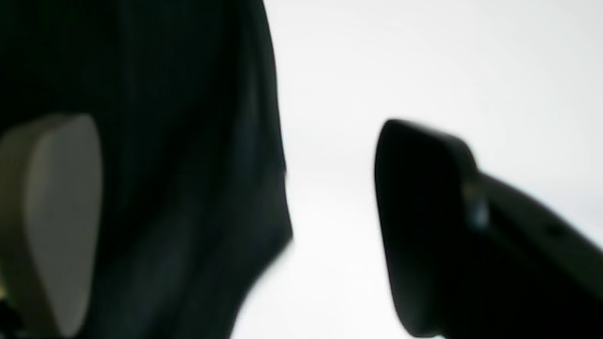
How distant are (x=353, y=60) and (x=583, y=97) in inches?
5.24

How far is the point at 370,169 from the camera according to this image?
0.25 meters

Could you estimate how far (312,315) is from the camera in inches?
8.88

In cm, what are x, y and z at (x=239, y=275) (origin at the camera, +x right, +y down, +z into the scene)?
(-2.5, 4.2, 20.5)

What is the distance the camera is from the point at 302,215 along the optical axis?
0.768 feet

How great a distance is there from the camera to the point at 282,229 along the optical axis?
22.6cm

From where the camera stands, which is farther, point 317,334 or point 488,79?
point 488,79

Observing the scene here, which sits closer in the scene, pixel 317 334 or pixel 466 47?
pixel 317 334

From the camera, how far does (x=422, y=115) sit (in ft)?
0.87

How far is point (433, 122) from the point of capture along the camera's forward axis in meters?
0.27

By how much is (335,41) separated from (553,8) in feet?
0.44

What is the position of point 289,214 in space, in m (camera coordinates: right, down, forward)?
(-0.006, 0.020, 0.230)

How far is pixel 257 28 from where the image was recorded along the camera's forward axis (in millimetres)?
244

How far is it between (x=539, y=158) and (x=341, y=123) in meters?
0.11

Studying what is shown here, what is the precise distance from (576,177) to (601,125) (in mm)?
36

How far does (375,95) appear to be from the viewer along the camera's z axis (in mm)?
261

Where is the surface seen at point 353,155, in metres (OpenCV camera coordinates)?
(0.023, -0.006, 0.249)

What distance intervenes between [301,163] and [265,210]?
1.35 inches

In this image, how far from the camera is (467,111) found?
27.6 cm

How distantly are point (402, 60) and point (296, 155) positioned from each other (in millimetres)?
78
